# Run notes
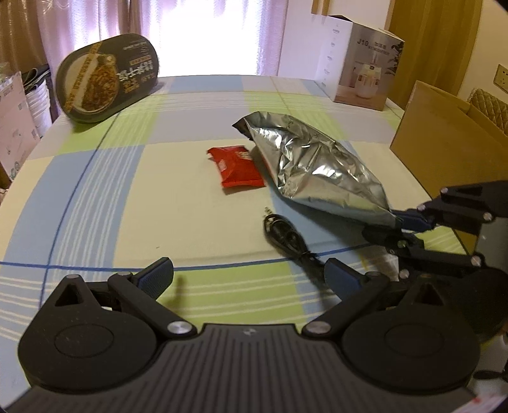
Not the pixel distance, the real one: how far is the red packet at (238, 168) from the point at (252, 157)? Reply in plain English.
Roughly 44 millimeters.

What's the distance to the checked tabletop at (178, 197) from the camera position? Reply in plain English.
224 millimeters from the camera.

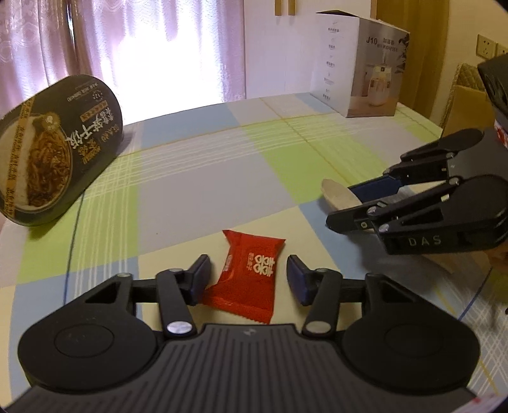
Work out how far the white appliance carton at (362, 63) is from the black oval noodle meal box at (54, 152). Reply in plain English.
Close to 437 millimeters.

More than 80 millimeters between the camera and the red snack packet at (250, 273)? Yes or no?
Yes.

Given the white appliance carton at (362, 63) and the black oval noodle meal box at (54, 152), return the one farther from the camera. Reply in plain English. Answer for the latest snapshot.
The farther one is the white appliance carton.

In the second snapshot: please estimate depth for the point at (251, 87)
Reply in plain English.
Roughly 1149 millimeters.

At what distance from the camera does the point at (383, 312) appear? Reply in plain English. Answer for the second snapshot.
Looks like 61 millimeters.

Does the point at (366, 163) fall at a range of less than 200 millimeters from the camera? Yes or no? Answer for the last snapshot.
No.

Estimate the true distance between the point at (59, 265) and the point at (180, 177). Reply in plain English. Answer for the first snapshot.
~153 millimeters

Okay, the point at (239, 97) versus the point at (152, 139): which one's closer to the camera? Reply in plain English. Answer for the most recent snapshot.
That would be the point at (152, 139).

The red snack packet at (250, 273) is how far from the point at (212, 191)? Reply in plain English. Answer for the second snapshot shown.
About 103 millimeters apart.

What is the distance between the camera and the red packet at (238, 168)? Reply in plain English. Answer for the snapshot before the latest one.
Roughly 235 millimeters.

